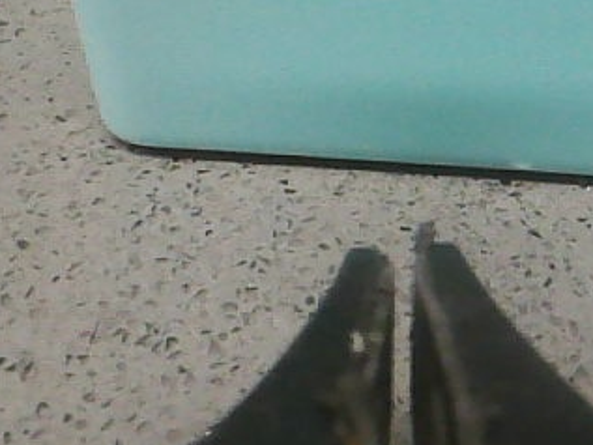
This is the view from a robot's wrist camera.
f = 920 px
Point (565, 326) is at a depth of 0.172 meters.
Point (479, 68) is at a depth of 0.177 meters.
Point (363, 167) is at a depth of 0.204 meters.
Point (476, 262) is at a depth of 0.183 meters.
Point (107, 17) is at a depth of 0.179 meters.
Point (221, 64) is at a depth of 0.183 meters.
